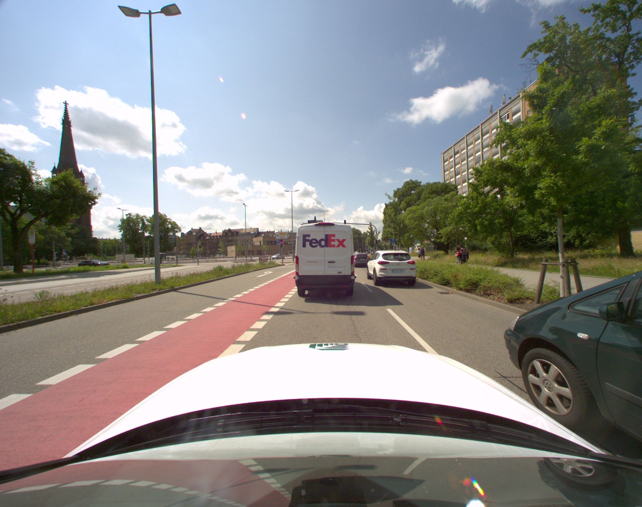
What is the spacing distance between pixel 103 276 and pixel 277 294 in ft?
66.0

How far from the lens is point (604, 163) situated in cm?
521

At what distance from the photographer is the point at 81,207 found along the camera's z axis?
77.6 feet

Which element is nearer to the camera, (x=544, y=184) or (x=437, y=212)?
(x=544, y=184)

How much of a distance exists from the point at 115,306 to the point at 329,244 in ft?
21.8

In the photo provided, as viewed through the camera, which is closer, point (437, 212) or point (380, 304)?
point (380, 304)

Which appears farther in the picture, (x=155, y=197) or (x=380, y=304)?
(x=155, y=197)

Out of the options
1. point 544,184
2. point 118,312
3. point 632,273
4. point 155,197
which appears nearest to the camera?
point 632,273

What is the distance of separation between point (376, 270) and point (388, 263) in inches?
24.8

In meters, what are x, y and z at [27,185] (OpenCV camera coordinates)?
(-26.33, -5.77, 21.20)

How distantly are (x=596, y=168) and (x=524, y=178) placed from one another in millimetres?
1365

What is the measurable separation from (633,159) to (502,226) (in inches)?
468

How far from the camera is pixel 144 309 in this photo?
6.60 metres

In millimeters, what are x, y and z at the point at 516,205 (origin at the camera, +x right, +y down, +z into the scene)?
(4905, -1168, 6157)

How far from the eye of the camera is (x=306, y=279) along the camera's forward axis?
7.77 m

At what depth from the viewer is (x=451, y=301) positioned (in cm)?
741

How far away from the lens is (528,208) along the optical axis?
19.4 ft

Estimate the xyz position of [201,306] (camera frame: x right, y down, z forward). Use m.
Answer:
(-3.69, 1.60, 7.16)

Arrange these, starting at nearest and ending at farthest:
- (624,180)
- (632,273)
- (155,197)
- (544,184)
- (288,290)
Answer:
(632,273) → (544,184) → (288,290) → (155,197) → (624,180)

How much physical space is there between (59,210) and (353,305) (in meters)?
30.1

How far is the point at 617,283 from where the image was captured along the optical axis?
171 centimetres

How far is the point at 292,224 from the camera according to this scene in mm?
42206

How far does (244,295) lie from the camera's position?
8742mm
